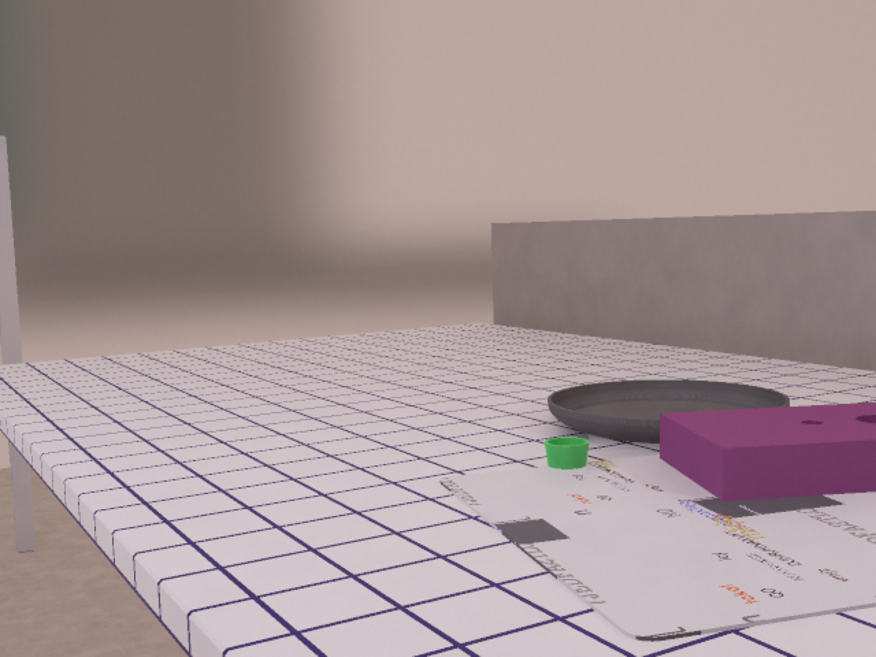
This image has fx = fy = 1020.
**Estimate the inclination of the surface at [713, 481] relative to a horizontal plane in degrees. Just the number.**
90

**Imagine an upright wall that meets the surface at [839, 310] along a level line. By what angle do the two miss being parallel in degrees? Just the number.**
0

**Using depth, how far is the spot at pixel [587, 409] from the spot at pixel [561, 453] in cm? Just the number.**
24

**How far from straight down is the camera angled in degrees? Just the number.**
84

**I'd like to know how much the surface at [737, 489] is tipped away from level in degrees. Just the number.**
90

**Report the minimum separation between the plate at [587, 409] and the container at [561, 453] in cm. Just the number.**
7

